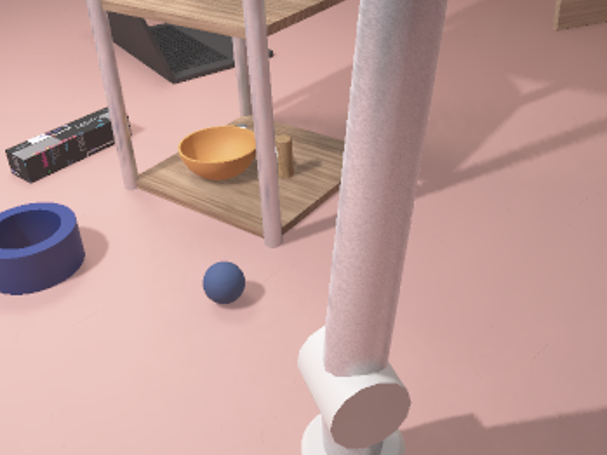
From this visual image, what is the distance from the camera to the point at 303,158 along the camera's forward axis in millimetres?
928

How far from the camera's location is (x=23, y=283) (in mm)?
725

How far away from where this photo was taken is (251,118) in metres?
1.041

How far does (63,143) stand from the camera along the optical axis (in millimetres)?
944

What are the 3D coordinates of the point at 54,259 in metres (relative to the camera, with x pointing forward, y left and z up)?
(0.729, 0.263, -0.033)

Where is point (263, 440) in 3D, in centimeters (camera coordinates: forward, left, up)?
(56.7, 3.2, -17.0)

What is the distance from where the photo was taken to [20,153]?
920 millimetres

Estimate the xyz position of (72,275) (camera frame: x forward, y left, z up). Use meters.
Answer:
(0.756, 0.253, -0.051)

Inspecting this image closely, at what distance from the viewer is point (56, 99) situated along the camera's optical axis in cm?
116.5

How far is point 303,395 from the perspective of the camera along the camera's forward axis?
603mm

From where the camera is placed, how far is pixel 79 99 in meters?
1.161

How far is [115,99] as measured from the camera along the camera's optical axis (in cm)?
82.9

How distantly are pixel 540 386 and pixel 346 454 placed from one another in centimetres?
20.3
